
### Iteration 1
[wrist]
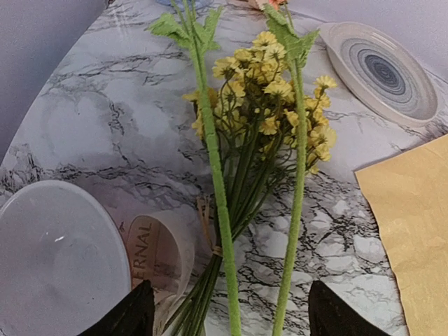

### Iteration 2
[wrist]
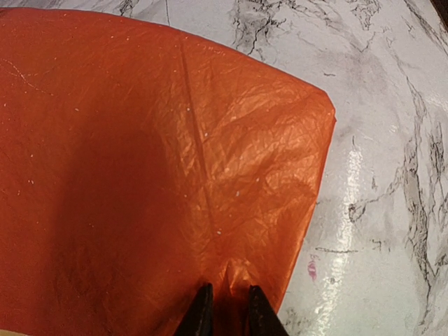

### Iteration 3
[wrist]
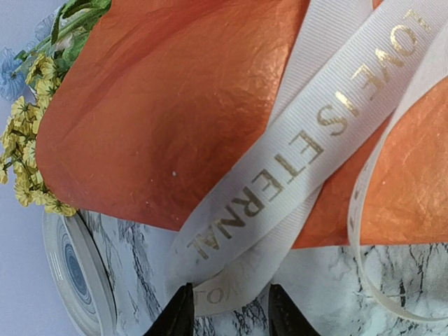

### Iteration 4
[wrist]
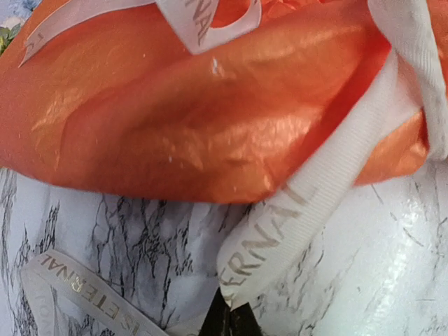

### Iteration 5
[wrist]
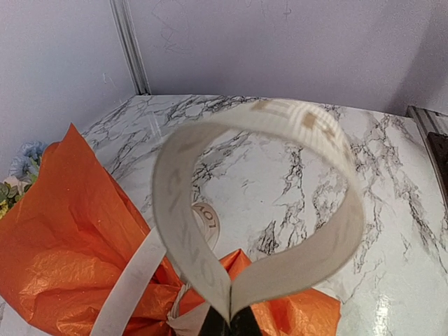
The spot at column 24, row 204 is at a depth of 215 mm.
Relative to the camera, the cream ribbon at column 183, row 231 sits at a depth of 82 mm.
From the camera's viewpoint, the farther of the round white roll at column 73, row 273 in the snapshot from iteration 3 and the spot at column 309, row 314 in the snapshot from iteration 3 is the round white roll at column 73, row 273 in the snapshot from iteration 3.
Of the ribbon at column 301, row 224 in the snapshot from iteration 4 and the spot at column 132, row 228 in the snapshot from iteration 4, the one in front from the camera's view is the ribbon at column 301, row 224 in the snapshot from iteration 4.
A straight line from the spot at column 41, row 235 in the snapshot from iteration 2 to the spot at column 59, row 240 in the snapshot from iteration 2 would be 15 mm long.
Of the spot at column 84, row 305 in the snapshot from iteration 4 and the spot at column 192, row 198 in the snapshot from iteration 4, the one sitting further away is the spot at column 84, row 305 in the snapshot from iteration 4.
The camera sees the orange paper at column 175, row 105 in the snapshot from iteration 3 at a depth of 77 mm.
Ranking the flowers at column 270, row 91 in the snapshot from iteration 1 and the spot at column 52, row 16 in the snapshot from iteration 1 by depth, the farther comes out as the spot at column 52, row 16 in the snapshot from iteration 1.
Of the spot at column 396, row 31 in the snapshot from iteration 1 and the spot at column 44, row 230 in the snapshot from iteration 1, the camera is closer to the spot at column 44, row 230 in the snapshot from iteration 1.
